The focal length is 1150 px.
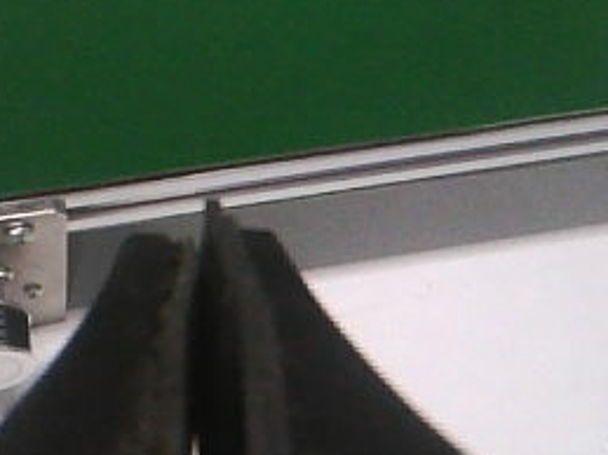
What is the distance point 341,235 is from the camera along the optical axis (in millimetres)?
370

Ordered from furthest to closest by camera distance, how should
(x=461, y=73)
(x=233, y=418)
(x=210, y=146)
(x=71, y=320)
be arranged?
(x=71, y=320), (x=461, y=73), (x=210, y=146), (x=233, y=418)

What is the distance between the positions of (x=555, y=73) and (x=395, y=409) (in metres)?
0.249

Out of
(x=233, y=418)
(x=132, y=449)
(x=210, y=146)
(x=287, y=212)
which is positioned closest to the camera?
(x=132, y=449)

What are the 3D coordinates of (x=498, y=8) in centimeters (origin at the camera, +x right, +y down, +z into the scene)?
(5.6, -6.3, 33.0)

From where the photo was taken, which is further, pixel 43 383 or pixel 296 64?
pixel 296 64

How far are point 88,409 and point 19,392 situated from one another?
0.848ft

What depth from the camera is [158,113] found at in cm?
30.0

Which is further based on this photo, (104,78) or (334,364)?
(104,78)

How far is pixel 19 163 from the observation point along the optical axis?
0.945 ft

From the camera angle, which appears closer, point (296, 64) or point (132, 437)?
point (132, 437)

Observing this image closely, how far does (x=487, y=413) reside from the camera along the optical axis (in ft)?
1.146

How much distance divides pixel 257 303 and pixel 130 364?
0.051ft

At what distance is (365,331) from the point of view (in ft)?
1.171

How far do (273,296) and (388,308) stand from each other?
0.839ft

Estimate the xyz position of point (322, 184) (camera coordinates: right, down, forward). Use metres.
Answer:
(0.005, -0.012, 0.313)

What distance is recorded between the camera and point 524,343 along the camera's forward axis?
1.185 feet

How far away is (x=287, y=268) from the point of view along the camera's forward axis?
0.370 ft

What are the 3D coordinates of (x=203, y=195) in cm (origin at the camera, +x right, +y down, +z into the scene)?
(-2.6, -0.8, 30.2)

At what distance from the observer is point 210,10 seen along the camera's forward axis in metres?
0.317

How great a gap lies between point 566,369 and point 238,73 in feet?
0.440

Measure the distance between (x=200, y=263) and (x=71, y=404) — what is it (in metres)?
0.039

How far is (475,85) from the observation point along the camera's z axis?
0.317 meters
